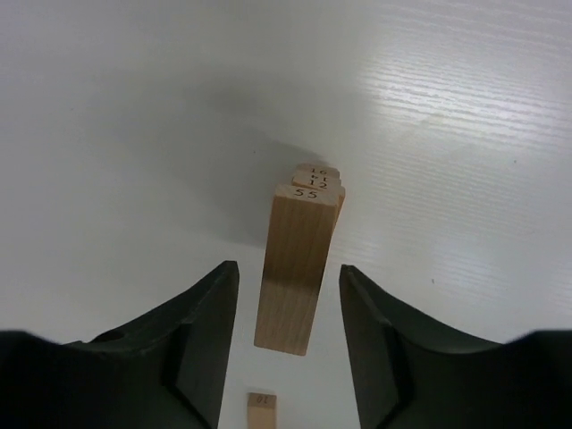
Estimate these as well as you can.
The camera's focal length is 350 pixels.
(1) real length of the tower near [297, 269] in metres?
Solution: 0.102
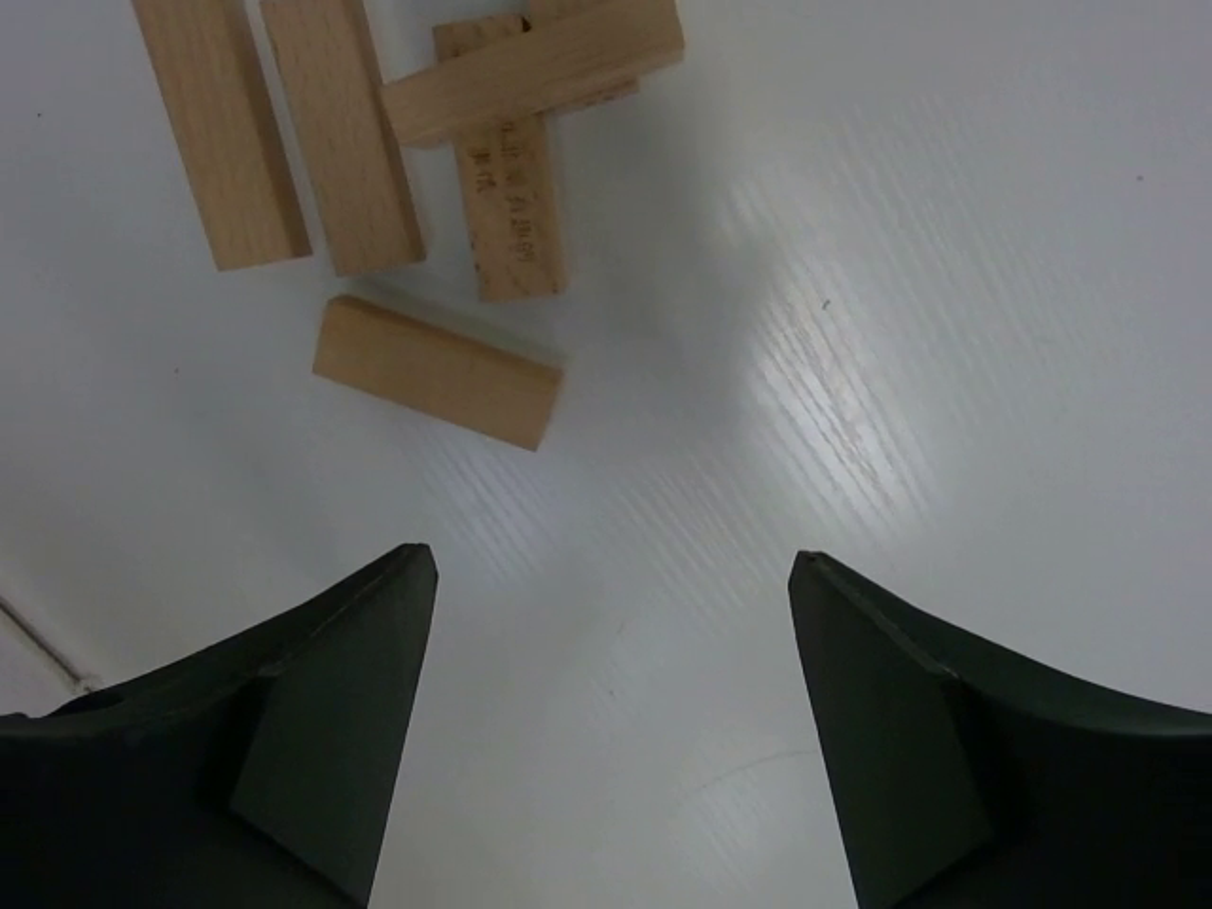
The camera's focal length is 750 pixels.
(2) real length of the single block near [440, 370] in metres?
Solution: 0.076
